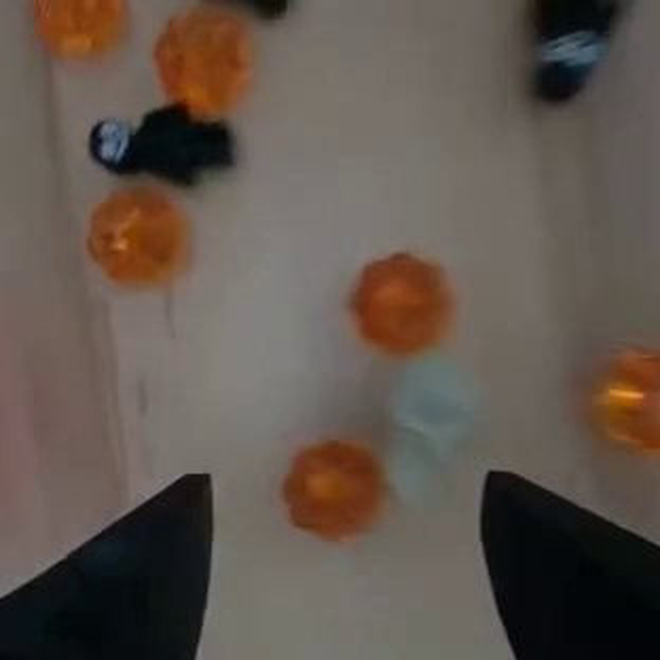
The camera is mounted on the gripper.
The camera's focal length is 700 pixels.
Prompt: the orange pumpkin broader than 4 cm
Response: No

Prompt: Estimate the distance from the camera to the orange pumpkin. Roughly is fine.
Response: Around 17 cm

